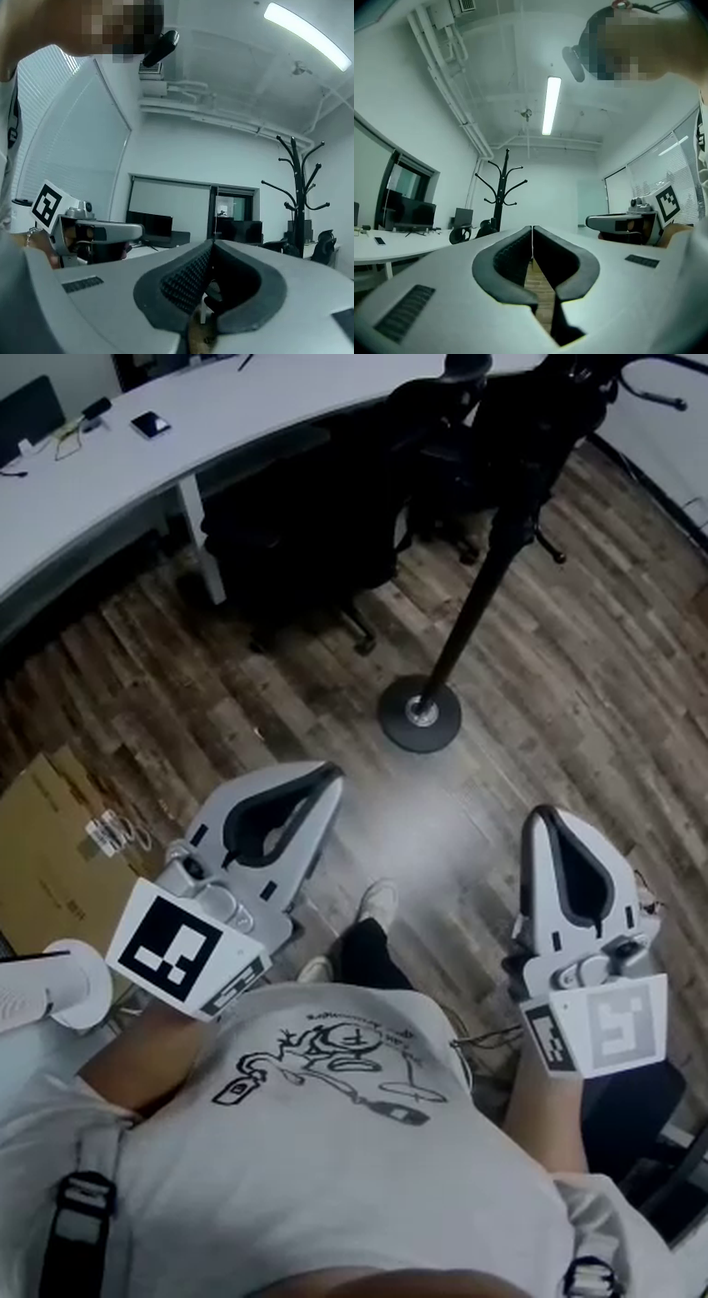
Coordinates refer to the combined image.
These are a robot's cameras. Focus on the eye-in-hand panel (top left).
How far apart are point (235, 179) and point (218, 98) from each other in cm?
171.0

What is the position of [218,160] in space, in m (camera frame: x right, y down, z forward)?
(0.727, -0.284, 2.129)

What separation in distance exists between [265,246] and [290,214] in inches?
77.85

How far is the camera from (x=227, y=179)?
2.045m

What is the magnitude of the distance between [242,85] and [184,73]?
1120mm

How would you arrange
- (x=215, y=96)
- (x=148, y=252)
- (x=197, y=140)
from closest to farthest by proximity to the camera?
(x=148, y=252)
(x=215, y=96)
(x=197, y=140)

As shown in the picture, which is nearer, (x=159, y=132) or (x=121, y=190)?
(x=121, y=190)

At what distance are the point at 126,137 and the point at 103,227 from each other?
2.062 meters

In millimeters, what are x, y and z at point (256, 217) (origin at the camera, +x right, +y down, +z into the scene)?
(1411, 774, 1935)

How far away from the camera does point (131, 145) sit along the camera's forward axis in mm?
2132

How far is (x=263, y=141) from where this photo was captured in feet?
7.131

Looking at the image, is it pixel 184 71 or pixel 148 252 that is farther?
pixel 184 71

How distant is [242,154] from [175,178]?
133.3 cm

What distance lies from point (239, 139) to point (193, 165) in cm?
109.2

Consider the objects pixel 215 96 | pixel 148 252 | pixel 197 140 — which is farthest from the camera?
pixel 197 140

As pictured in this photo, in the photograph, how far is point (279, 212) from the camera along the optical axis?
5.964 ft

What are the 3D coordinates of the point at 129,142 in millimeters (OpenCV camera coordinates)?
(-784, -544, 2058)

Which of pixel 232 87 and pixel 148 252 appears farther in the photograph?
pixel 232 87

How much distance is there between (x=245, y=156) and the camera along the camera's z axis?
2.118 m

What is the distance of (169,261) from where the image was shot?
0.073m

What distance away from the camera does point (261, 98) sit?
6.414 feet

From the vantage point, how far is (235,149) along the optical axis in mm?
2161

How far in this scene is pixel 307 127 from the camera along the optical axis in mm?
1701
